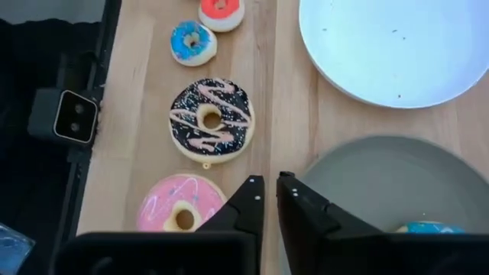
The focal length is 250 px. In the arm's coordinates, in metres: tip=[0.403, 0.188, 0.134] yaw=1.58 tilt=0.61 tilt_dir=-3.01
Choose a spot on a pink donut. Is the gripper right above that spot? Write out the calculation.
Pink donut: pixel (179, 210)
Where the gripper would land: (268, 191)
Gap right in the picture ≈ -0.076 m
Gap up in the picture ≈ -0.016 m
Picture right, in the arm's axes = (cos(yaw), sin(yaw)) = (cos(1.58), sin(1.58)) = (-0.009, 1.000)
Picture up, in the arm's axes = (-sin(yaw), cos(yaw)) = (-1.000, -0.009)
Move = gap right × picture right + gap up × picture up = -0.076 × (-0.009, 1.000) + (-0.016) × (-1.000, -0.009) = (0.017, -0.076) m
Goal = tip + move = (0.403, 0.188) + (0.017, -0.076) = (0.420, 0.112) m
Length of the move = √(0.017² + (-0.076)²) = 0.078 m
Lined up (within 0.02 m)? 0.078 ≥ 0.02, so no
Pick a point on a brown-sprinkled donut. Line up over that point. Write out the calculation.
Brown-sprinkled donut: pixel (210, 118)
Where the gripper would land: (268, 191)
Gap right in the picture ≈ -0.055 m
Gap up in the picture ≈ 0.070 m
Picture right, in the arm's axes = (cos(yaw), sin(yaw)) = (cos(1.58), sin(1.58)) = (-0.009, 1.000)
Picture up, in the arm's axes = (-sin(yaw), cos(yaw)) = (-1.000, -0.009)
Move = gap right × picture right + gap up × picture up = -0.055 × (-0.009, 1.000) + 0.070 × (-1.000, -0.009) = (-0.070, -0.056) m
Goal = tip + move = (0.403, 0.188) + (-0.070, -0.056) = (0.333, 0.132) m
Length of the move = √((-0.070)² + (-0.056)²) = 0.090 m
Already lined up (within 0.02 m)? 0.090 ≥ 0.02, so no
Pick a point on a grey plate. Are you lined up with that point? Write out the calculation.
Grey plate: pixel (382, 179)
Where the gripper would land: (268, 191)
Gap right in the picture ≈ 0.106 m
Gap up in the picture ≈ 0.011 m
Picture right, in the arm's axes = (cos(yaw), sin(yaw)) = (cos(1.58), sin(1.58)) = (-0.009, 1.000)
Picture up, in the arm's axes = (-sin(yaw), cos(yaw)) = (-1.000, -0.009)
Move = gap right × picture right + gap up × picture up = 0.106 × (-0.009, 1.000) + 0.011 × (-1.000, -0.009) = (-0.012, 0.106) m
Goal = tip + move = (0.403, 0.188) + (-0.012, 0.106) = (0.391, 0.294) m
Length of the move = √((-0.012)² + 0.106²) = 0.107 m
Lined up (within 0.02 m)? 0.107 ≥ 0.02, so no
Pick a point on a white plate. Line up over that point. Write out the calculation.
White plate: pixel (397, 46)
Where the gripper would land: (268, 191)
Gap right in the picture ≈ 0.140 m
Gap up in the picture ≈ 0.153 m
Picture right, in the arm's axes = (cos(yaw), sin(yaw)) = (cos(1.58), sin(1.58)) = (-0.009, 1.000)
Picture up, in the arm's axes = (-sin(yaw), cos(yaw)) = (-1.000, -0.009)
Move = gap right × picture right + gap up × picture up = 0.140 × (-0.009, 1.000) + 0.153 × (-1.000, -0.009) = (-0.154, 0.139) m
Goal = tip + move = (0.403, 0.188) + (-0.154, 0.139) = (0.249, 0.327) m
Length of the move = √((-0.154)² + 0.139²) = 0.207 m
Already lined up (within 0.02 m)? 0.207 ≥ 0.02, so no
